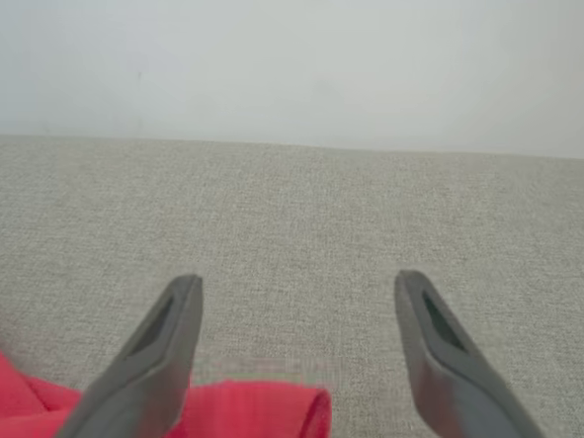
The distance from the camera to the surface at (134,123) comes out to 53.5 cm.
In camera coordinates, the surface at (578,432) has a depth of 17.8 cm.
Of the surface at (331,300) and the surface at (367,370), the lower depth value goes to the surface at (367,370).
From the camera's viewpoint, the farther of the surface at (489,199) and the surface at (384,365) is the surface at (489,199).
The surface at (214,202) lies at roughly 33.0 cm from the camera.
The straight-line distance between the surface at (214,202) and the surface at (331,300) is 12.5 cm.
